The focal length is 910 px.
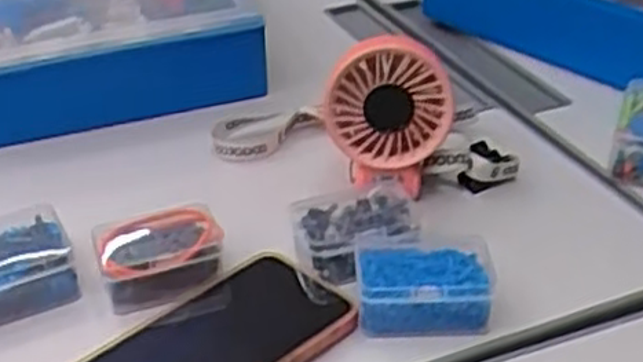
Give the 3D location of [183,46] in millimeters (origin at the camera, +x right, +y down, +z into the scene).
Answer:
(-106, -104, 696)

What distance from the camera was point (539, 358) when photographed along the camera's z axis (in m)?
0.498

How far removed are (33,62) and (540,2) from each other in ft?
1.328

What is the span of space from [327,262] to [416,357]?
0.264ft

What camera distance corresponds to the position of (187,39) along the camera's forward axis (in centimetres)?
70.3

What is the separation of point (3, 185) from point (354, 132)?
11.59 inches

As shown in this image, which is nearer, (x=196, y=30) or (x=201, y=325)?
(x=201, y=325)

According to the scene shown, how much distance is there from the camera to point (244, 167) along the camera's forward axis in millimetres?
678

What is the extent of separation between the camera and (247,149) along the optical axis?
67.0 cm

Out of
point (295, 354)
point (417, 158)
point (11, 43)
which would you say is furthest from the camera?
point (11, 43)

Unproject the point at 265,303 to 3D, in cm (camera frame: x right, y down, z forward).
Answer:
(-3.4, 7.4, 54.8)

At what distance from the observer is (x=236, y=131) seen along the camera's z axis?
68.8cm

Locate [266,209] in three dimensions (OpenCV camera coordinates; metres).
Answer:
(-0.042, 0.022, 0.687)

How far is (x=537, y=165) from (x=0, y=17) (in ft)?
1.536

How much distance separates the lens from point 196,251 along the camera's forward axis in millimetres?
521

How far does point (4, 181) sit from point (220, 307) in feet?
0.836

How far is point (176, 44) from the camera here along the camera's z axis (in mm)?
696

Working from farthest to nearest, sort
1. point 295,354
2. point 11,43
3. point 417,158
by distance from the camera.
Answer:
point 11,43 > point 417,158 > point 295,354

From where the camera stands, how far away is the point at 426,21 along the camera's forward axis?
882mm

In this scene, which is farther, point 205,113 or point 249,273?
point 205,113

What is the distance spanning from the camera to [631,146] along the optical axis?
609 millimetres

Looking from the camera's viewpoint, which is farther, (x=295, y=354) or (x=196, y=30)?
(x=196, y=30)

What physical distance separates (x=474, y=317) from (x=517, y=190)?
14.6 centimetres
